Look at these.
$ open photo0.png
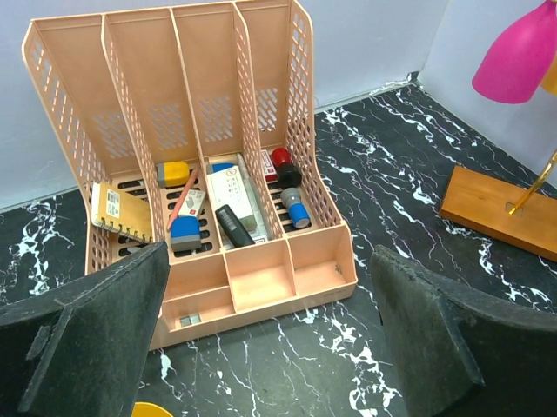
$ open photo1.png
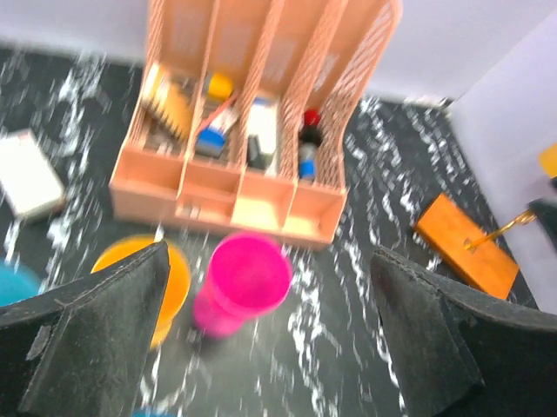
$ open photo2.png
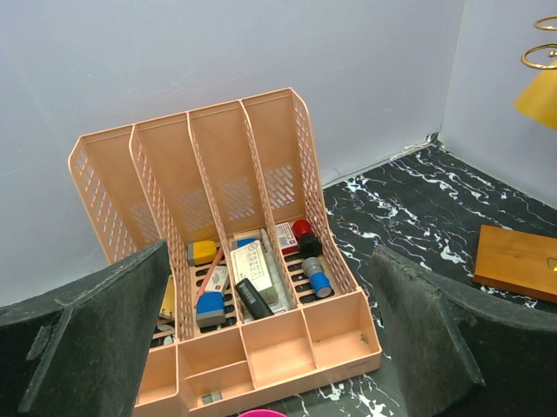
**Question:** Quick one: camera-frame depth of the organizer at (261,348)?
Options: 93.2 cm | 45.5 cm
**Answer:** 45.5 cm

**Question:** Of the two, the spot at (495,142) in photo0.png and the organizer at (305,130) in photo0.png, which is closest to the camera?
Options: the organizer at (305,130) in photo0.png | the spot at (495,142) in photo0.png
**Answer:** the organizer at (305,130) in photo0.png

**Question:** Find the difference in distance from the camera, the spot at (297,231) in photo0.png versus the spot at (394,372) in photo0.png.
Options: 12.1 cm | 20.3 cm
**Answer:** 12.1 cm

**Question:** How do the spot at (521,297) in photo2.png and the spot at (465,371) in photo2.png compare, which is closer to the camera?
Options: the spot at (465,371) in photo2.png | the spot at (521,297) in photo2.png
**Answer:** the spot at (465,371) in photo2.png

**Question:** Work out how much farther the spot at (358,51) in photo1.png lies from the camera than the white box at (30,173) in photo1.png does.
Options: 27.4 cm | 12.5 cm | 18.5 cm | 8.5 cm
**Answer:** 12.5 cm

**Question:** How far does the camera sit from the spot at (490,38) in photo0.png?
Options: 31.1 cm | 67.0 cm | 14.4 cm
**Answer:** 67.0 cm

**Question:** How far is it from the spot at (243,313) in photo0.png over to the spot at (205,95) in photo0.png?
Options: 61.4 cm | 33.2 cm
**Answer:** 33.2 cm

